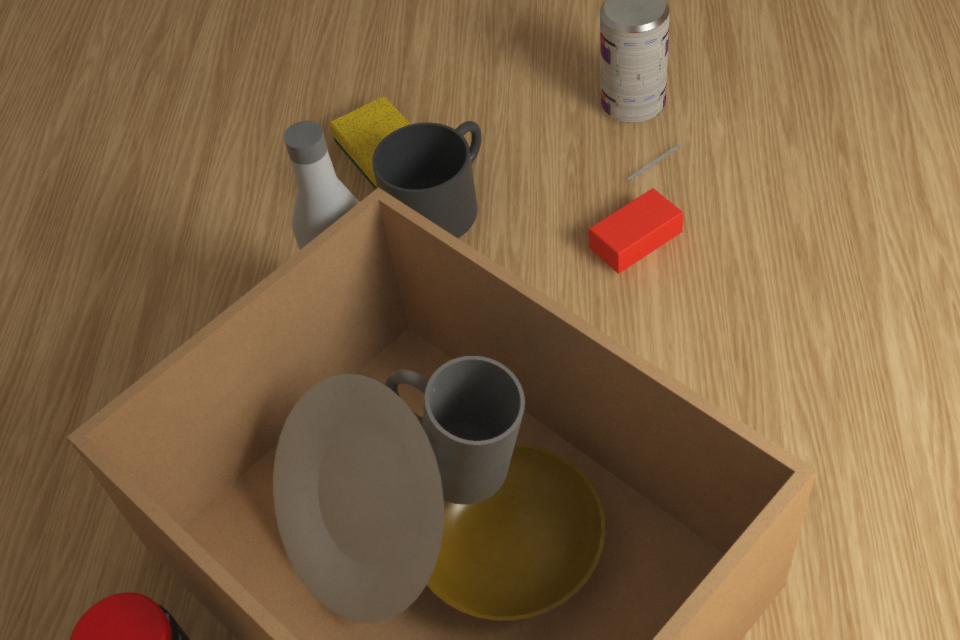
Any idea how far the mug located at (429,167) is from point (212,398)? The Euclidean distance from the mug located at (429,167) to point (212,398) measures 36.8 centimeters.
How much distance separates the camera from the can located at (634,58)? From the viewpoint of this photo, the can located at (634,58) is 109.7 centimeters away.
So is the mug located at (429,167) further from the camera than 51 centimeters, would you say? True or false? True.
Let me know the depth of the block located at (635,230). Along the camera's viewing axis, the block located at (635,230) is 104.0 centimeters out.
